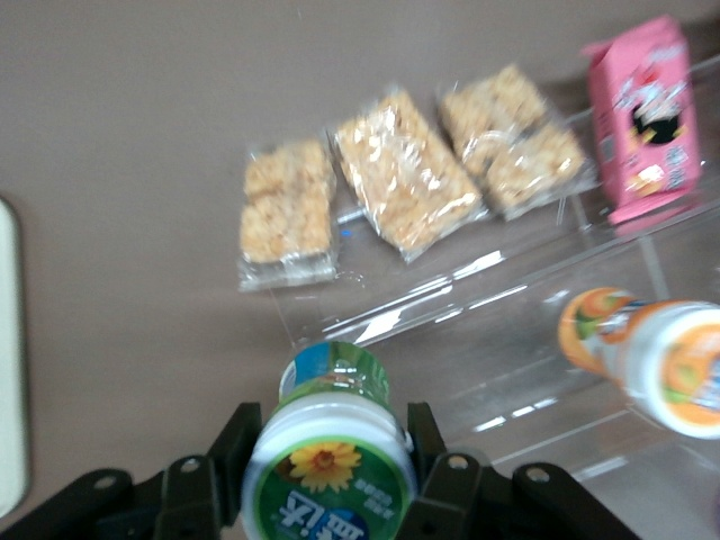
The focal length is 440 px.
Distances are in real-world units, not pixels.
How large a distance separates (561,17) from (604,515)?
14.27 inches

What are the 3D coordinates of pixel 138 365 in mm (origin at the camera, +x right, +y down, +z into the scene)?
(-182, 76, 347)

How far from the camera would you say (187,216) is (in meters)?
0.340

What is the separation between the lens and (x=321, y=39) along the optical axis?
332 millimetres

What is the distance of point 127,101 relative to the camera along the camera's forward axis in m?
0.334

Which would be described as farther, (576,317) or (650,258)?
(650,258)

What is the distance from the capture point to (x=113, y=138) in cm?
33.6

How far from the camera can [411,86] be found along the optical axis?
0.334 metres

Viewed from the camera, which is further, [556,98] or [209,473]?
[556,98]

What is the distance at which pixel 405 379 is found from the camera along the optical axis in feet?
1.142

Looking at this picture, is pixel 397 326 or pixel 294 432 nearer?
pixel 294 432

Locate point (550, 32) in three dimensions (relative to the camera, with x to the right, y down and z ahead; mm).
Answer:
(144, -185, 332)

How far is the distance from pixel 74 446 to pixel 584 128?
1.549 feet

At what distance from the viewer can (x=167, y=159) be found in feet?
1.105

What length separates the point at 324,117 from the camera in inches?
13.20

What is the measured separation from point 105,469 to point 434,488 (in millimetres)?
78

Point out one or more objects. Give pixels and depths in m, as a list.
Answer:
- orange-lidded gum (667,350): 0.175 m
- green gum (331,467): 0.126 m

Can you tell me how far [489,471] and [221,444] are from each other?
0.233 feet
